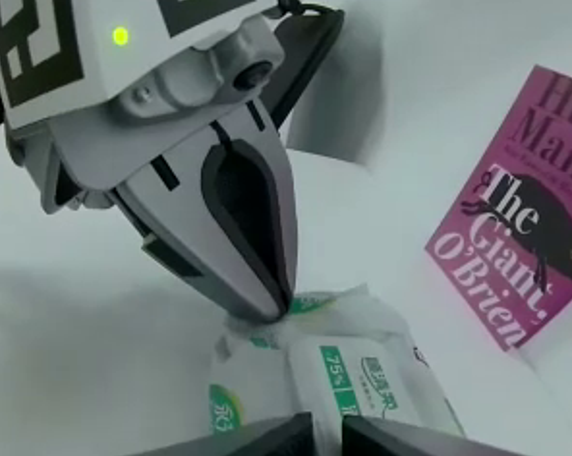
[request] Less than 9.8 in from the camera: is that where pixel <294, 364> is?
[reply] Yes.
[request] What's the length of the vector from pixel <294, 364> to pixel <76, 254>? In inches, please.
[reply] About 9.2 in.
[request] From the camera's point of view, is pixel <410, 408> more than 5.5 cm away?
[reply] Yes.
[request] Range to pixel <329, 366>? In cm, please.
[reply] About 12.2 cm.
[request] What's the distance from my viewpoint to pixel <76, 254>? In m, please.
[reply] About 0.243 m.
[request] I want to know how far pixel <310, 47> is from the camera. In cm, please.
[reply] About 50.0 cm.
